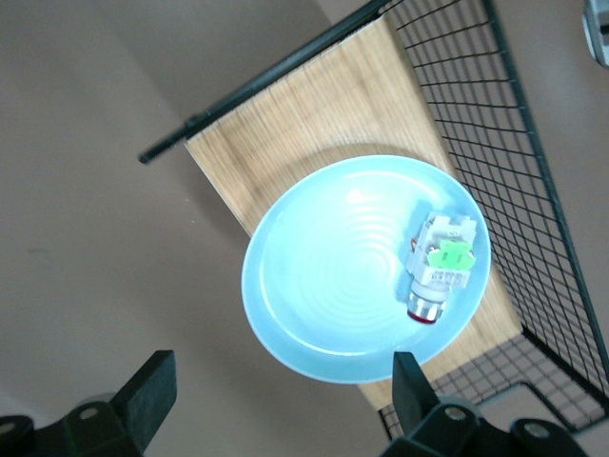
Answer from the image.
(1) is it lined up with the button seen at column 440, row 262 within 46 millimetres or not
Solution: no
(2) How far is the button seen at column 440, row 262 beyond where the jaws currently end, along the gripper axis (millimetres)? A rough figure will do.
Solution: That'd be 96 millimetres.
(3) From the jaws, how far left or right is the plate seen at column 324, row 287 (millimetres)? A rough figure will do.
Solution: My estimate is 23 millimetres right.
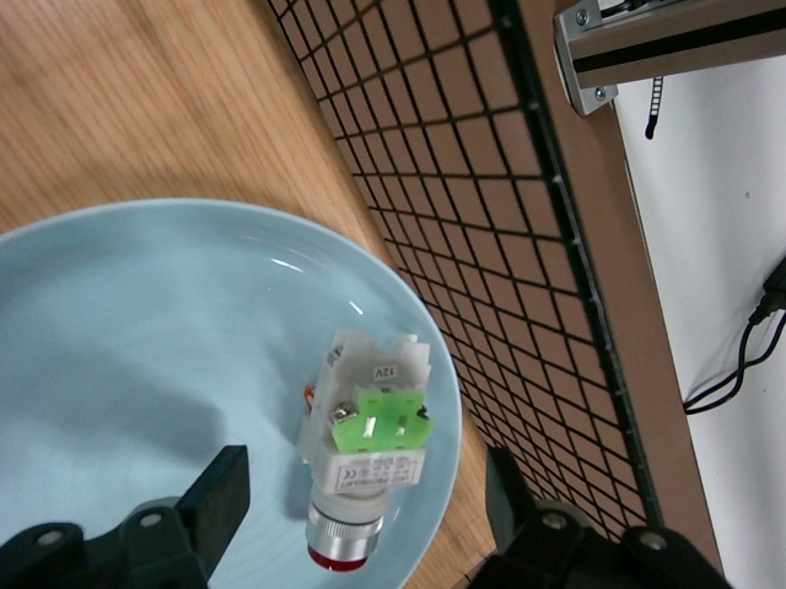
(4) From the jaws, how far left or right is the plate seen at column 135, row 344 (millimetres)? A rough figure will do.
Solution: My estimate is 69 millimetres left.
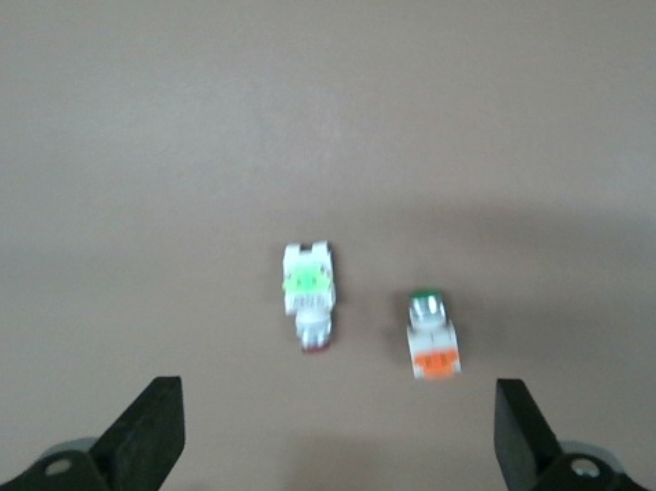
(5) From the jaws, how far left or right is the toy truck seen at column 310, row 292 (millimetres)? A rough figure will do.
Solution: My estimate is 39 millimetres left.
